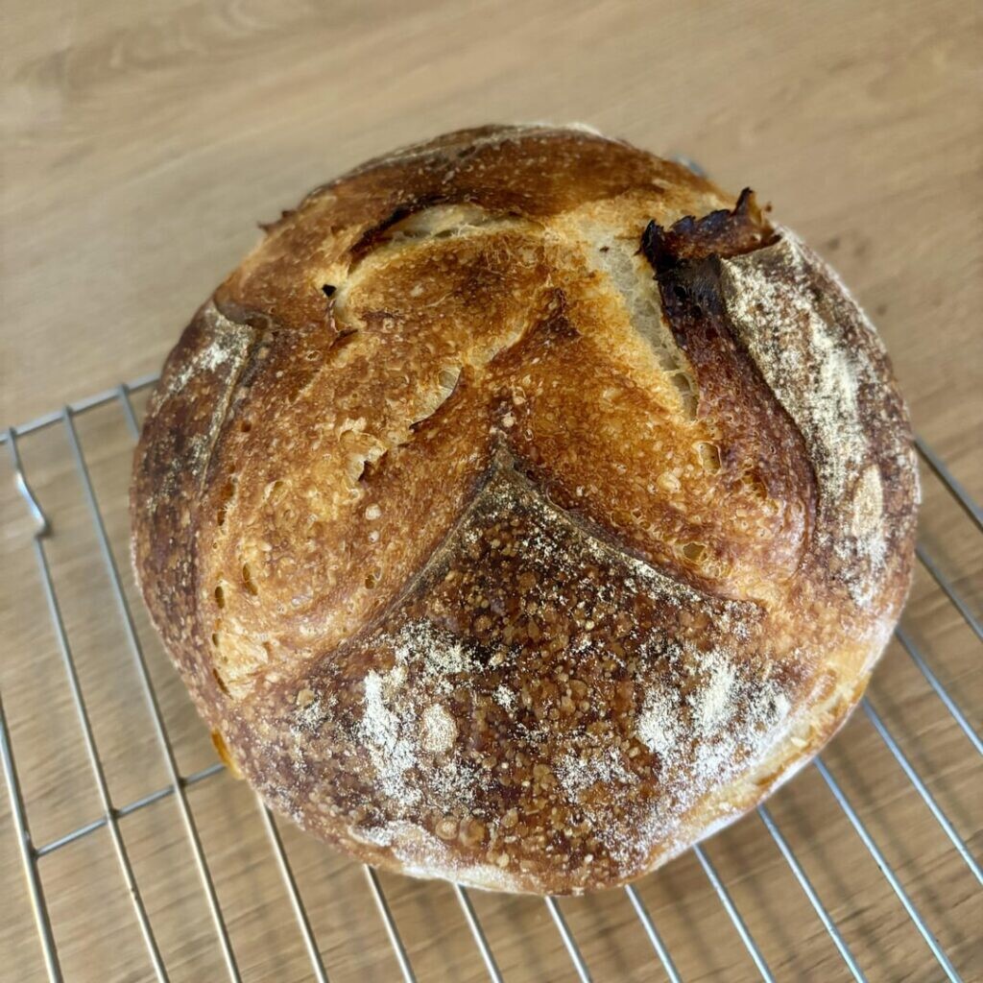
What's the distance to the spot at (515, 435) from the camera position?
15.2 inches
How far from the camera would you say the scored bread crust at (526, 509) is?
15.0 inches
How far does the camera sit from the spot at (713, 751)?
15.2 inches
How far into the scene is the spot at (880, 573), counting from the camera?
15.9 inches
I need the actual distance from the scored bread crust at (526, 509) to the spot at (880, 573), not the on-screen one.
4.2 inches
